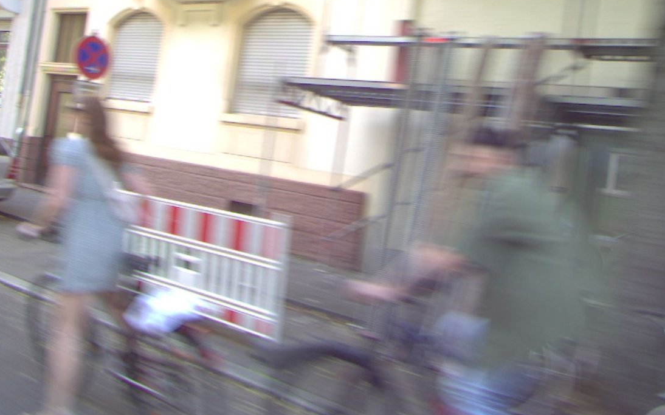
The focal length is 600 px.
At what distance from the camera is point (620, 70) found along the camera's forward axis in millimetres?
6651

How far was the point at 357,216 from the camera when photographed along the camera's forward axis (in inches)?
334

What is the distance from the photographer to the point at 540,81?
526 cm

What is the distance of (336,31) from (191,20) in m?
3.22

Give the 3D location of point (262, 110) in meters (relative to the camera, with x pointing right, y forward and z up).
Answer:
(-1.15, 9.91, 1.55)

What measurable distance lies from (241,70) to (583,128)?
578 centimetres

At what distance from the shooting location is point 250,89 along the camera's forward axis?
10080 millimetres

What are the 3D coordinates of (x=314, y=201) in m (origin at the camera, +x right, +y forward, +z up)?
(-0.26, 8.92, 0.09)

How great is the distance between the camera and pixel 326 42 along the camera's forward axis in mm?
7534

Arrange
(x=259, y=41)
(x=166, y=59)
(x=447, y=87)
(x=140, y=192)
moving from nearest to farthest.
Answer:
(x=140, y=192), (x=447, y=87), (x=259, y=41), (x=166, y=59)

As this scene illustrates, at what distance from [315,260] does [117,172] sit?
567cm

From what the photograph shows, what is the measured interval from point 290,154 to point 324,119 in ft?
2.66

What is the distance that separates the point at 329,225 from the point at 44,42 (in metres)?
8.80

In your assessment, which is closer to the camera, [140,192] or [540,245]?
[540,245]

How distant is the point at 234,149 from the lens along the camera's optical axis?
9967 mm

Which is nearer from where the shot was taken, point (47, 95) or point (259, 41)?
point (259, 41)

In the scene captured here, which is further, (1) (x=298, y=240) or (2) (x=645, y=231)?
(1) (x=298, y=240)

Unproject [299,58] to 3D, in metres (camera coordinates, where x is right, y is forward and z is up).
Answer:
(-0.52, 9.48, 2.29)

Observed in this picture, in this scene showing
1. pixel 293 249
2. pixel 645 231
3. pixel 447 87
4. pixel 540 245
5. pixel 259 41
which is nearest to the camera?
pixel 540 245

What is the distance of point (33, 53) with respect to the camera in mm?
13285

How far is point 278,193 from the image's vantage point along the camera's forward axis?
930 cm

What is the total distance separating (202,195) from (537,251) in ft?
27.7

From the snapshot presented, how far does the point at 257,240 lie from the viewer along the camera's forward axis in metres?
4.90
